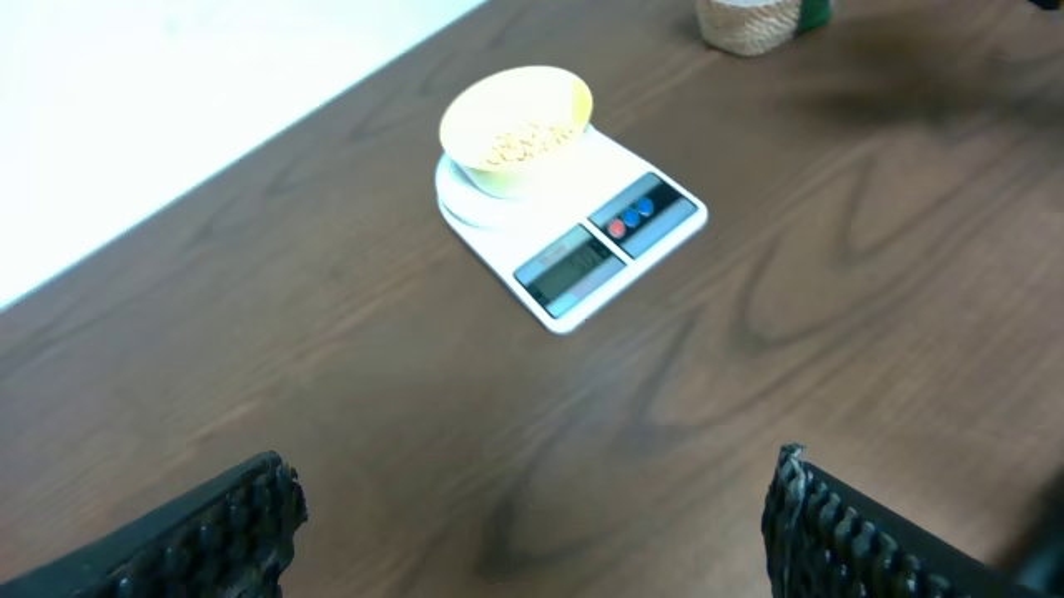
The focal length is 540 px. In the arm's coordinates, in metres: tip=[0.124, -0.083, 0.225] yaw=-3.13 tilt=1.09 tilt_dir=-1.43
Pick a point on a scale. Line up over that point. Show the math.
Scale: at (567, 241)
Where the gripper would land: below the image
Gap right in the image ≈ -0.028 m
Gap up in the image ≈ 0.245 m
Image right, in the arm's axes = (cos(yaw), sin(yaw)) = (cos(-3.13), sin(-3.13)) = (-1.000, -0.012)
Image up, in the arm's axes = (-sin(yaw), cos(yaw)) = (0.012, -1.000)
Move = gap right × image right + gap up × image up = -0.028 × (-1.000, -0.012) + 0.245 × (0.012, -1.000) = (0.031, -0.245) m
New position = tip + move = (0.124, -0.083) + (0.031, -0.245) = (0.155, -0.328) m
Distance to move = √(0.031² + (-0.245)²) = 0.247 m
Already lined up (within 0.02 m)? 0.247 ≥ 0.02, so no
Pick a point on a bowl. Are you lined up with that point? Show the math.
Bowl: at (516, 122)
Where the gripper would land: below the image
Gap right in the image ≈ -0.064 m
Gap up in the image ≈ 0.362 m
Image right, in the arm's axes = (cos(yaw), sin(yaw)) = (cos(-3.13), sin(-3.13)) = (-1.000, -0.012)
Image up, in the arm's axes = (-sin(yaw), cos(yaw)) = (0.012, -1.000)
Move = gap right × image right + gap up × image up = -0.064 × (-1.000, -0.012) + 0.362 × (0.012, -1.000) = (0.068, -0.361) m
New position = tip + move = (0.124, -0.083) + (0.068, -0.361) = (0.192, -0.444) m
Distance to move = √(0.068² + (-0.361)²) = 0.367 m
Lined up (within 0.02 m)? 0.367 ≥ 0.02, so no
